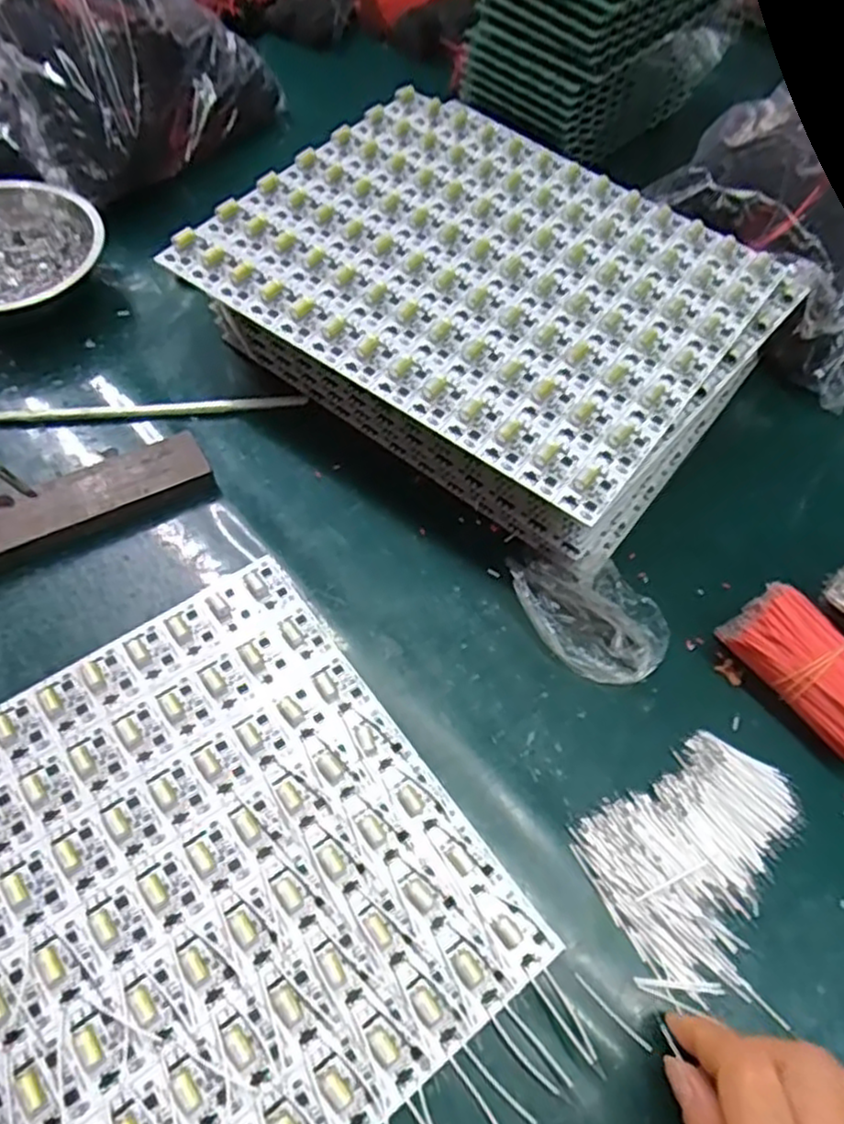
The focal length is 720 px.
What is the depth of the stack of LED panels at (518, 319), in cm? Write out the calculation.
Opposite edges: (260, 176), (683, 459)
True size ≈ 32.1 cm
Size in the image = √((683 − 260)² + (459 − 176)²) = 509 px
Distance from the camera = focal length × true size / size in the image = 720 × 32.1 / 509 = 45.4 cm
